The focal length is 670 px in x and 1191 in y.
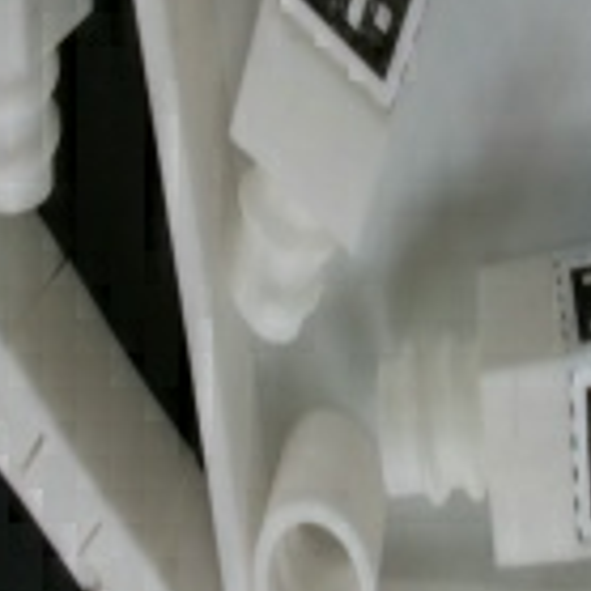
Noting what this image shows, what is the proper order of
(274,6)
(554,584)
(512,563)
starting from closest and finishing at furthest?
(274,6) < (512,563) < (554,584)

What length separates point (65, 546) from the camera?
194 mm

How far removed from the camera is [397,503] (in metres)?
0.195

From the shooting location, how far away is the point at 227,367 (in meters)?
0.174

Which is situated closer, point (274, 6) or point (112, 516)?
point (274, 6)

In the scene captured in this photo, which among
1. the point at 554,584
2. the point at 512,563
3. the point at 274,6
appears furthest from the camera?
the point at 554,584

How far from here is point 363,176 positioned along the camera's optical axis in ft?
0.451

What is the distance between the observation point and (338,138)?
0.137 meters

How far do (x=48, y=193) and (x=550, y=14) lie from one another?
139 mm

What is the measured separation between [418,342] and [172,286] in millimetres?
74

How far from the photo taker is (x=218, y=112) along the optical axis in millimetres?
170

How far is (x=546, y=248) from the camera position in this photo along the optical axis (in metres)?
0.163

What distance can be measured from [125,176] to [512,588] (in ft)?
0.421

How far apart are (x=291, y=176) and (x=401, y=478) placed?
51 millimetres

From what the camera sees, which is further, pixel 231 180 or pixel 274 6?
pixel 231 180

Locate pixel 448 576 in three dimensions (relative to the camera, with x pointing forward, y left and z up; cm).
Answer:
(19.7, -4.6, -4.7)

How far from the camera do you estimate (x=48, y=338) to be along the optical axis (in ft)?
0.625

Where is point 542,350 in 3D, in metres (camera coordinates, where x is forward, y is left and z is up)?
(0.141, -0.053, -0.007)

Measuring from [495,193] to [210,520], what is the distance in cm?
10.4

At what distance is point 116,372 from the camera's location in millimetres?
204

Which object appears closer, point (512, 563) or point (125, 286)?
point (512, 563)

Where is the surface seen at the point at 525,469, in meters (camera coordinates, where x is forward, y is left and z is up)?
(0.146, -0.051, -0.022)

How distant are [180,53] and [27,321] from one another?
0.068m
